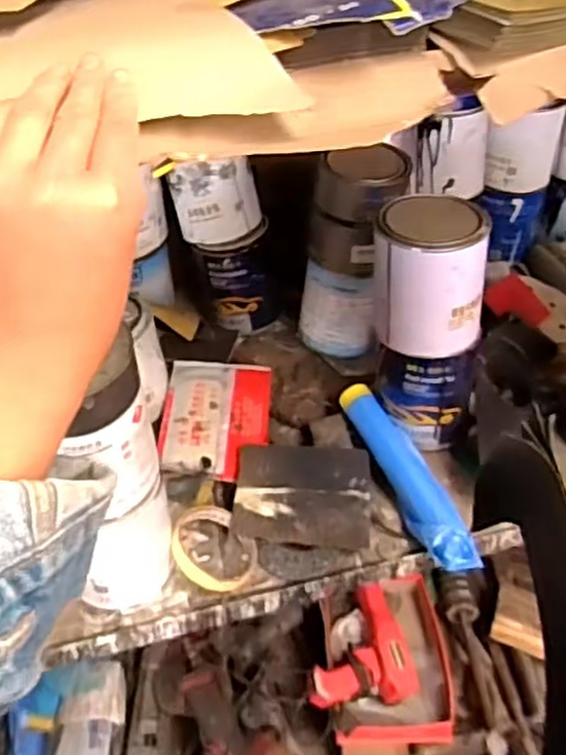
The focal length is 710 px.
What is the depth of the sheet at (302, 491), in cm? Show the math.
Edge pixels: (233, 497), (370, 498)
True span ≈ 14.2 cm
Span in the image = √((370 − 233)² + (498 − 497)²) = 137 px
Distance = focal length × true span ÷ span in the image = 710 × 14.2 ÷ 137 = 73.6 cm
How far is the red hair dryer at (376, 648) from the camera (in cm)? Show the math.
Edge pixels: (379, 584), (380, 703)
True span ≈ 16.3 cm
Span in the image = √((380 − 379)² + (703 − 584)²) = 119 px
Distance = focal length × true span ÷ span in the image = 710 × 16.3 ÷ 119 = 97.3 cm
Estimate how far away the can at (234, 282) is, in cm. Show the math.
Edge pixels: (227, 242), (259, 331)
True span ≈ 12.7 cm
Span in the image = √((259 − 227)² + (331 − 242)²) = 95 px
Distance = focal length × true span ÷ span in the image = 710 × 12.7 ÷ 95 = 94.9 cm
